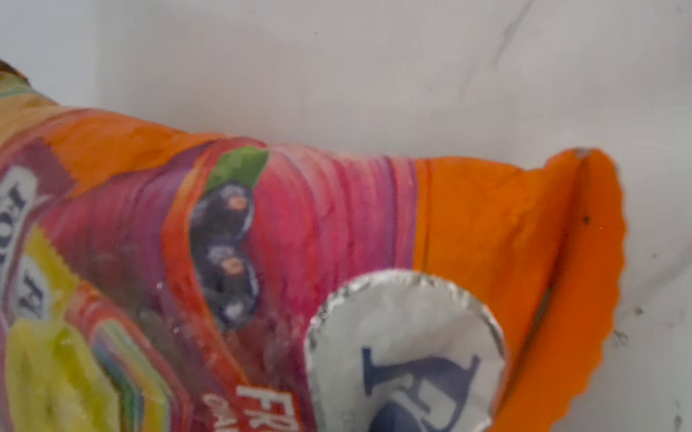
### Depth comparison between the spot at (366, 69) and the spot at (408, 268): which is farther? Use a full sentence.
Checking the spot at (366, 69) against the spot at (408, 268), the farther from the camera turns out to be the spot at (366, 69).

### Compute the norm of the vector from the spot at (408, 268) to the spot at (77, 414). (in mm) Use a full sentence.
The real-world distance between the spot at (408, 268) and the spot at (77, 414) is approximately 74 millimetres.

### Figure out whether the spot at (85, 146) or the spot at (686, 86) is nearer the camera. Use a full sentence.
In this photo, of the spot at (686, 86) and the spot at (85, 146), the one closer to the camera is the spot at (686, 86).

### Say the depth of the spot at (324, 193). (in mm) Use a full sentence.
Seen from the camera, the spot at (324, 193) lies at a depth of 79 millimetres.

